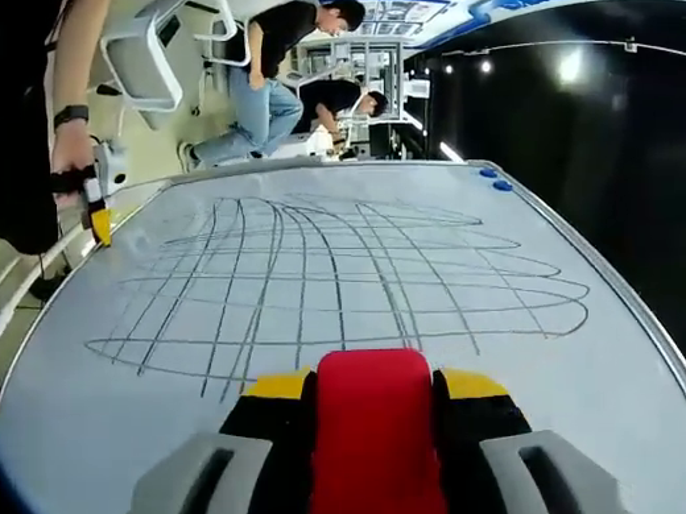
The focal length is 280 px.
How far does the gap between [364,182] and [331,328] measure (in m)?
0.24

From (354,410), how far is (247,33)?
1525mm

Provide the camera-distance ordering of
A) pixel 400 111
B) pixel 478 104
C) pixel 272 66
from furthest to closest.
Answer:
1. pixel 400 111
2. pixel 478 104
3. pixel 272 66

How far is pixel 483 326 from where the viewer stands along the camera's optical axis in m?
0.15

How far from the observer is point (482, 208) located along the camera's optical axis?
27.2cm

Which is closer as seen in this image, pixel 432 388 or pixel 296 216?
pixel 432 388

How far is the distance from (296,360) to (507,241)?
0.20 meters

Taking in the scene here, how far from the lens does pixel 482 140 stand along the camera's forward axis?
2.83 m

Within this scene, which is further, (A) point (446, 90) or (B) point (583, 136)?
(A) point (446, 90)

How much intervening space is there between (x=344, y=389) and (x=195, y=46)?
4.908 feet

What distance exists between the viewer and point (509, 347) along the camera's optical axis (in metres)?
0.13

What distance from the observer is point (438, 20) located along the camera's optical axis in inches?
81.43

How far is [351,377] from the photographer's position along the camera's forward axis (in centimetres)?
10.2

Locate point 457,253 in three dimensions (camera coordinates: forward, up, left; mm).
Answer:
(210, 2, -91)

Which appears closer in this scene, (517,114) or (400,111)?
(517,114)

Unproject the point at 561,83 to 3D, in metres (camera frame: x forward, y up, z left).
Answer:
(1.436, 1.451, -1.782)

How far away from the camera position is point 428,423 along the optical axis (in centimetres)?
8.7

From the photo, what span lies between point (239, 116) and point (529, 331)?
5.274 ft

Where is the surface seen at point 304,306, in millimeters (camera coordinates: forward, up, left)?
(177, -32, 25)

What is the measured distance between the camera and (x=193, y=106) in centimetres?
144.7

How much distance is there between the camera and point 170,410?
0.12m

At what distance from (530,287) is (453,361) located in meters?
0.09

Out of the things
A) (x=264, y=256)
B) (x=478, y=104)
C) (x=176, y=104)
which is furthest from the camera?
(x=478, y=104)
